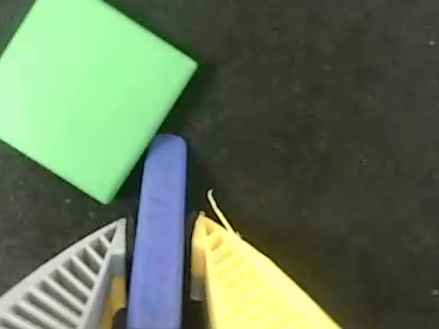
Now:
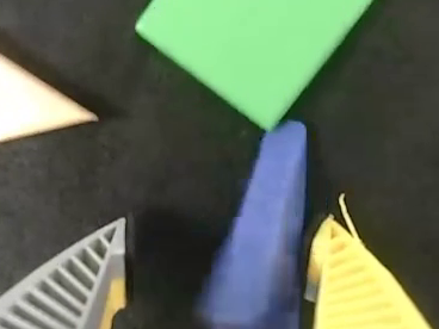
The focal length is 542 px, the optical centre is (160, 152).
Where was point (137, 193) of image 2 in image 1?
out of view
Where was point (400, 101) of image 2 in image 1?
[212, 175]
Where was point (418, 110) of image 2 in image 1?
[229, 184]
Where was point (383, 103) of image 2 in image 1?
[197, 175]
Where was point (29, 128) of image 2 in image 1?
out of view
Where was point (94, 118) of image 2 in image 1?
out of view
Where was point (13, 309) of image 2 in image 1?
on the gripper
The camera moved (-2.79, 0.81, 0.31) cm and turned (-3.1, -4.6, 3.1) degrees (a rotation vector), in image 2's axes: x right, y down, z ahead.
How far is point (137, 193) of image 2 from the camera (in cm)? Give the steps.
Match in image 1: out of view, so can't triangulate
Depth ≈ 11.7 cm
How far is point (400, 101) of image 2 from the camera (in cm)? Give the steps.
Match in image 1: (212, 175)
Lens distortion: small
With the camera's turn undone = (212, 175) rotated by (3.1, 4.6, -3.1) degrees = (257, 142)
Disparity in x = 257 - 400 = -143 px
Pixels from centre = 257 - 160 = 97 px
Depth = (focal length × move right - pixels from centre × move ahead) / disparity = (542 × (-2.79) - 97 × 0.31) / (-143) = (-1512.18 - 30.07) / (-143) = -1542.25 / (-143) = 10.8 cm
